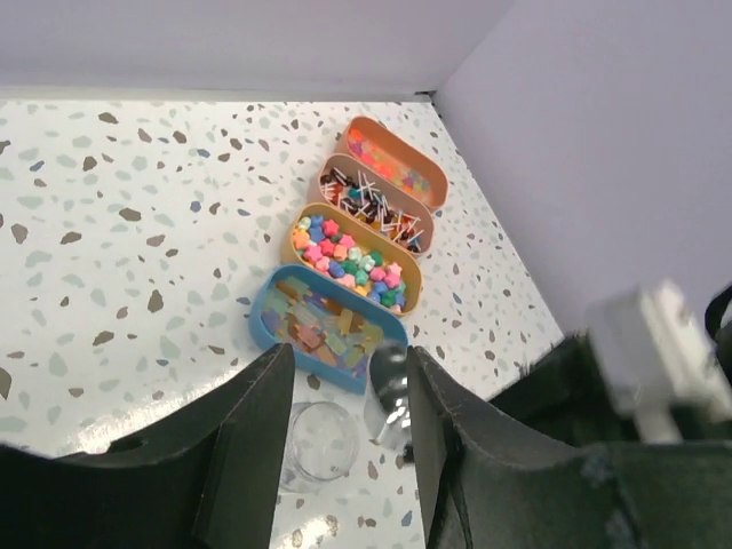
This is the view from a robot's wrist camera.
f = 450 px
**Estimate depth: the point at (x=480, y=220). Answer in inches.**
32.1 in

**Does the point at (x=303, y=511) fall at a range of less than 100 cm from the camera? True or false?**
true

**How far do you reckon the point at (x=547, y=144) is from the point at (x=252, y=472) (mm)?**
830 mm

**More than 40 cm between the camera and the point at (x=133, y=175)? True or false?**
true

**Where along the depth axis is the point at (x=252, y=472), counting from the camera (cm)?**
9.2 cm

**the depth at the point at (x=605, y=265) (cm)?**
77.2 cm

